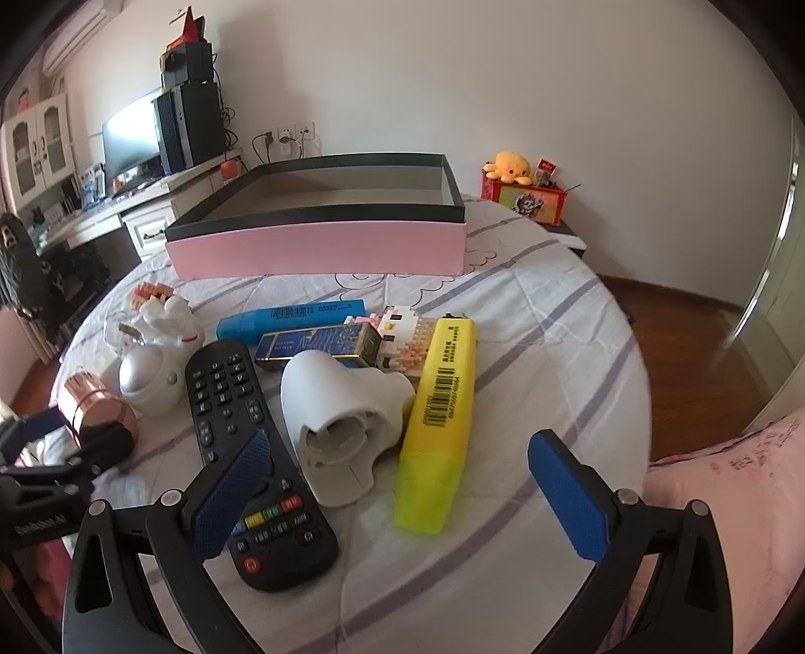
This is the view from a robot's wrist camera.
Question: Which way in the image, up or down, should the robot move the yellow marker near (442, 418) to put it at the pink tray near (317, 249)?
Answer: Up.

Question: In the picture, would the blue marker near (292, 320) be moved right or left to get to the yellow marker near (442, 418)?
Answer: Right.

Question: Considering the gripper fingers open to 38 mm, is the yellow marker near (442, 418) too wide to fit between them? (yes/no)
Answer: No.

